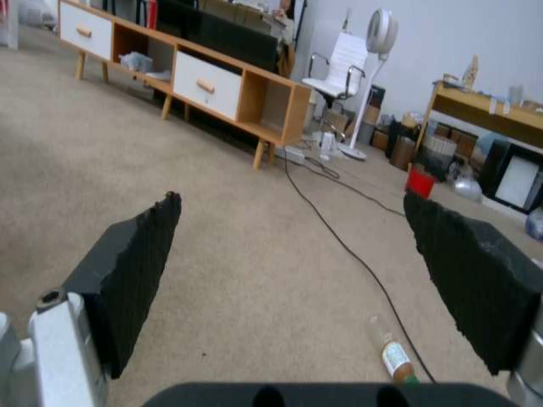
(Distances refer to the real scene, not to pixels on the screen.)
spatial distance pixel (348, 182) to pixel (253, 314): 134 cm
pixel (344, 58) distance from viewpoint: 311 cm
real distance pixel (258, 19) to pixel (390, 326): 251 cm
